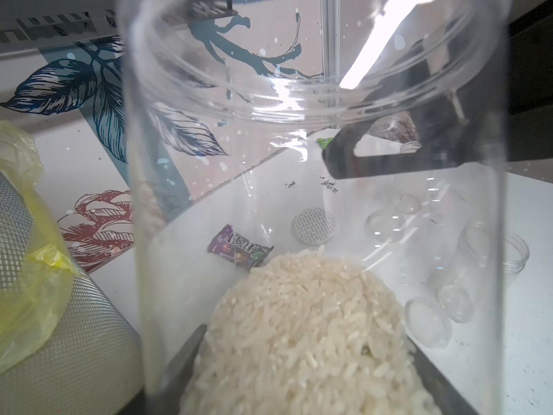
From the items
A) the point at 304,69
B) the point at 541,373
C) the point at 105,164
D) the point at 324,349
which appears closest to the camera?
the point at 324,349

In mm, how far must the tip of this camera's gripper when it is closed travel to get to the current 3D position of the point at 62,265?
196

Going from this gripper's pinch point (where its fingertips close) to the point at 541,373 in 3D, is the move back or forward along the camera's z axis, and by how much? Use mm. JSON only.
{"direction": "forward", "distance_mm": 147}

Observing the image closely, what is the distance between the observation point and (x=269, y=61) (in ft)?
2.016

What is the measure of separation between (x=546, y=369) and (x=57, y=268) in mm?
496

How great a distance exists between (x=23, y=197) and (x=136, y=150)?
0.550 ft

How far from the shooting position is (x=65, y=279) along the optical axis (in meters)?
0.191

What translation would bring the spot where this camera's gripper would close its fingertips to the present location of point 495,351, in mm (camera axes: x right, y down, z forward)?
(256, 115, 165)

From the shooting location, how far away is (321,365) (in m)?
0.061

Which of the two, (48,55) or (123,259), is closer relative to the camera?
(48,55)

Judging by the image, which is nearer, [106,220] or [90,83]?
[90,83]

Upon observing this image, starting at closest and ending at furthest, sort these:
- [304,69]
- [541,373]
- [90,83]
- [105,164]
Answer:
[541,373], [90,83], [105,164], [304,69]

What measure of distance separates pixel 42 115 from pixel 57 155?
60 millimetres

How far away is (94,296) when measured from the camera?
292 mm

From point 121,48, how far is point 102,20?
0.180 metres

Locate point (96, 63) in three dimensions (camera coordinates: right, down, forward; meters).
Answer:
(-0.302, -0.228, 0.418)

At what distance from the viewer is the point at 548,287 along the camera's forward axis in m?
0.303

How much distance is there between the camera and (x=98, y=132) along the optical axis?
45.2 cm

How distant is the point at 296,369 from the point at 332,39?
2.680ft

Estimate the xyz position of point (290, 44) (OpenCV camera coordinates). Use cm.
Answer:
(4.1, -42.3, 63.6)

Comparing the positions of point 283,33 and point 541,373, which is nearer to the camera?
point 541,373

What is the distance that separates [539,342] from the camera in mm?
262

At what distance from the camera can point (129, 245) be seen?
55.1cm

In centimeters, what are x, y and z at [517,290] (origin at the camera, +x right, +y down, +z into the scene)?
(35.0, 11.3, 30.8)

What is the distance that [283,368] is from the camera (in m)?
0.063

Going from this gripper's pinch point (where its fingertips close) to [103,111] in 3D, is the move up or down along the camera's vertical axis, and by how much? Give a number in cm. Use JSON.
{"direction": "up", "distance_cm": 21.1}

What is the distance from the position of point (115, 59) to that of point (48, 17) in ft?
0.639
